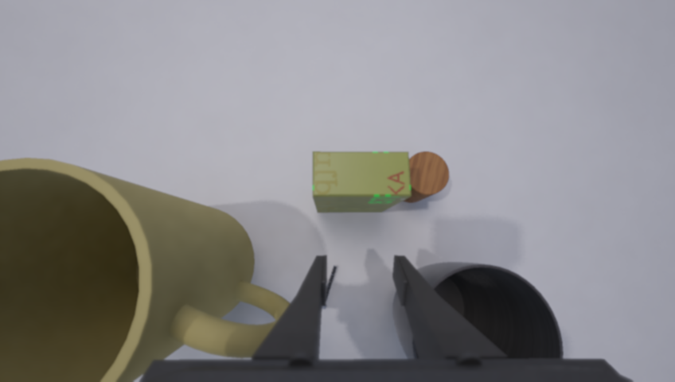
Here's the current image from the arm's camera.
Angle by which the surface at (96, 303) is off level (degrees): 90
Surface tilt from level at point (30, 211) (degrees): 90
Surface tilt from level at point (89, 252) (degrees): 90
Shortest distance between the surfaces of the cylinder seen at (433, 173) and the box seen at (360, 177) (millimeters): 8
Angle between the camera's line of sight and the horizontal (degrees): 79
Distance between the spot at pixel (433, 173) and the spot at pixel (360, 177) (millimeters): 57
